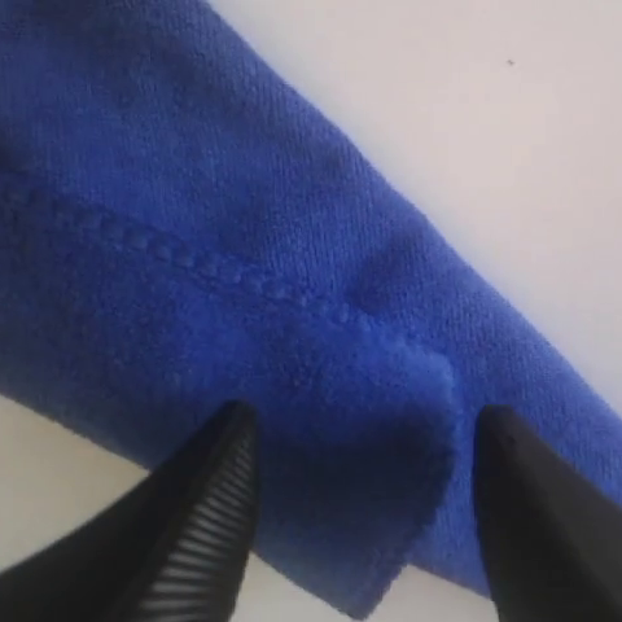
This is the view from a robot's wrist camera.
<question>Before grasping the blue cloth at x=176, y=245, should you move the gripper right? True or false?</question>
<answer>False.</answer>
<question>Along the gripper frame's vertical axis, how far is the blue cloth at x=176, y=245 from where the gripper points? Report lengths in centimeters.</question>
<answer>up 3.6</answer>
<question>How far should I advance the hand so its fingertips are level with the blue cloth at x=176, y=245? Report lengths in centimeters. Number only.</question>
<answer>2.2</answer>
